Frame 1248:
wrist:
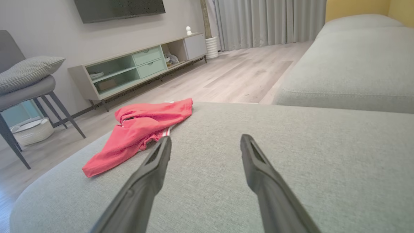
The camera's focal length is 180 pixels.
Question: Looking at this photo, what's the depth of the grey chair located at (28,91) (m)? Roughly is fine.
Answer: 1.1 m.

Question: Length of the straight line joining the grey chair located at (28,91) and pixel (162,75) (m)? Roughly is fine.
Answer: ~1.9 m

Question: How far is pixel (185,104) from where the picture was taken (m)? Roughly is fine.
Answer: Looks like 0.5 m.

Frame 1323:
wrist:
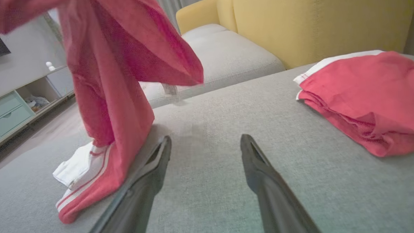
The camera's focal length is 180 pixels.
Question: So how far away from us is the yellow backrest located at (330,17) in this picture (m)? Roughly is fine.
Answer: About 0.5 m.

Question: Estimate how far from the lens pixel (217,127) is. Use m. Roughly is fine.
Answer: It's about 0.3 m away.

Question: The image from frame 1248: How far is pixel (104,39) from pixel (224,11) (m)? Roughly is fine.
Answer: The distance is about 2.5 m.

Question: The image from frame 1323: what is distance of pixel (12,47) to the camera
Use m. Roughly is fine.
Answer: Around 2.1 m.

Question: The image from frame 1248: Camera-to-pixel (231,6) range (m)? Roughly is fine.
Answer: That's 3.6 m.

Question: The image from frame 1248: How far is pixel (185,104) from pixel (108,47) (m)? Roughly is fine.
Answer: About 2.2 m, straight-line.

